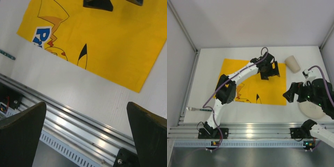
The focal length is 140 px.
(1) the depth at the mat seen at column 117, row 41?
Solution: Roughly 40.7 cm
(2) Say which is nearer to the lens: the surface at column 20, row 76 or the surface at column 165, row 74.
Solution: The surface at column 165, row 74
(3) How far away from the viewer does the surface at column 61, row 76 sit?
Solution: Roughly 48.3 cm
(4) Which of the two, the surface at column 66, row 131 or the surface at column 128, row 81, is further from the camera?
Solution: The surface at column 66, row 131
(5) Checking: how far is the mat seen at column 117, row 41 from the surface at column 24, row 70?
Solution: Roughly 38.1 cm
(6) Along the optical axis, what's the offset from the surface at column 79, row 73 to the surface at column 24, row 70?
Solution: Roughly 10.8 cm
